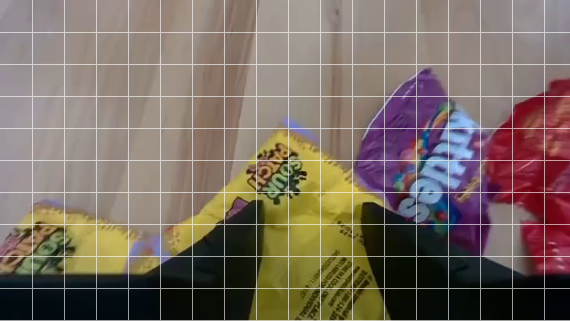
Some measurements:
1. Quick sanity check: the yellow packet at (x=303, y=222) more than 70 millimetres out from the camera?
yes
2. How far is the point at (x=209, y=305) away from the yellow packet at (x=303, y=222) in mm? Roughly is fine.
~52 millimetres
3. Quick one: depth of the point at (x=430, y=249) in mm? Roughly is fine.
~69 millimetres
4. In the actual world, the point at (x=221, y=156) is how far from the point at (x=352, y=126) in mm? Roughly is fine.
~53 millimetres
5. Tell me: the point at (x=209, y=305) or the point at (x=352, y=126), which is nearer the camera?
the point at (x=209, y=305)
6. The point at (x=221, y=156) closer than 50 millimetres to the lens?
no
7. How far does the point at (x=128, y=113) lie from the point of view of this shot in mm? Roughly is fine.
~116 millimetres
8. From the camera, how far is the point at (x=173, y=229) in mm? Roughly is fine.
~99 millimetres
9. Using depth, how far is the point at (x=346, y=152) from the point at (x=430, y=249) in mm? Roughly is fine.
~51 millimetres
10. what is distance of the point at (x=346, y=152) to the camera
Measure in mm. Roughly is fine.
~112 millimetres
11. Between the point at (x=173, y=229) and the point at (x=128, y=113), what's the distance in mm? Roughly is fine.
~52 millimetres
